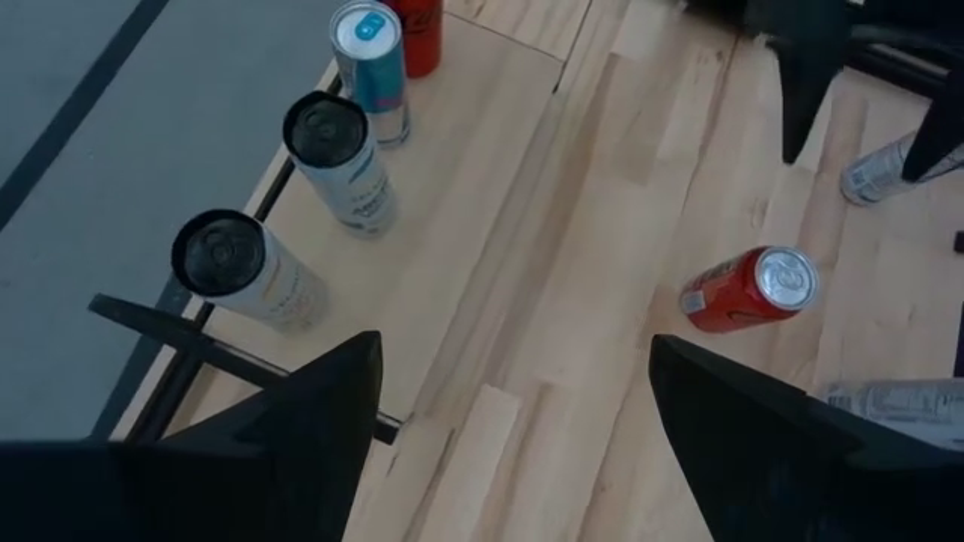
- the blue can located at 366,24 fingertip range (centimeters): 34
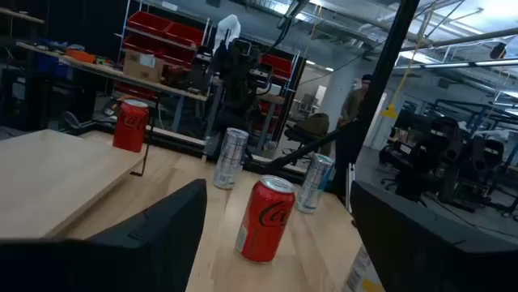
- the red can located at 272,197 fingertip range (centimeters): 26
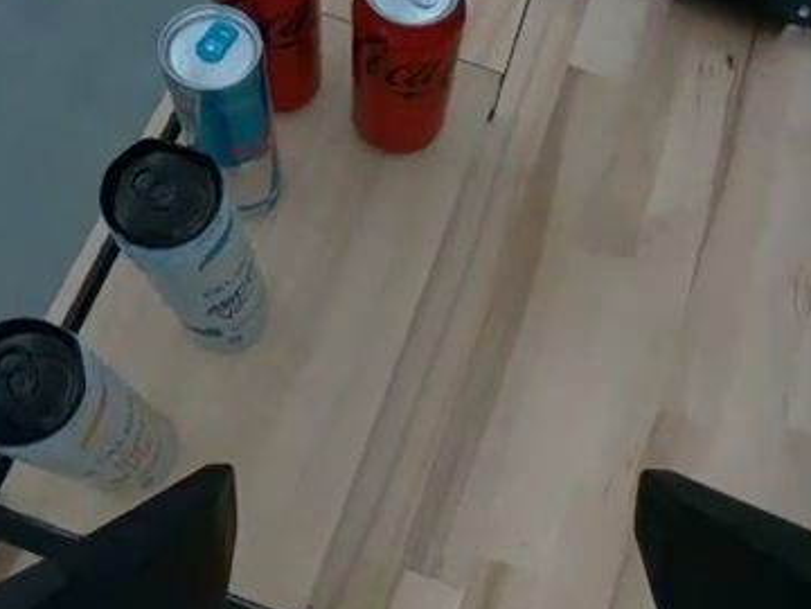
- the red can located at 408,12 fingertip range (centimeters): 36
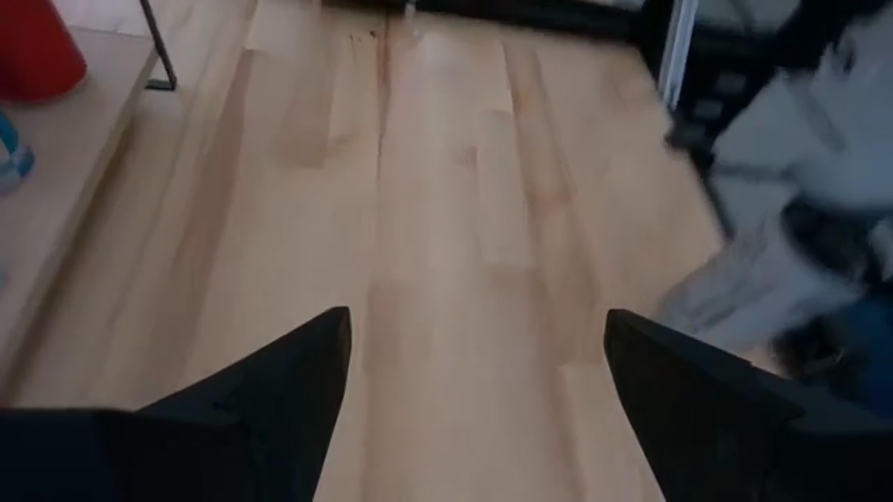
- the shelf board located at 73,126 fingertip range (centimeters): 35
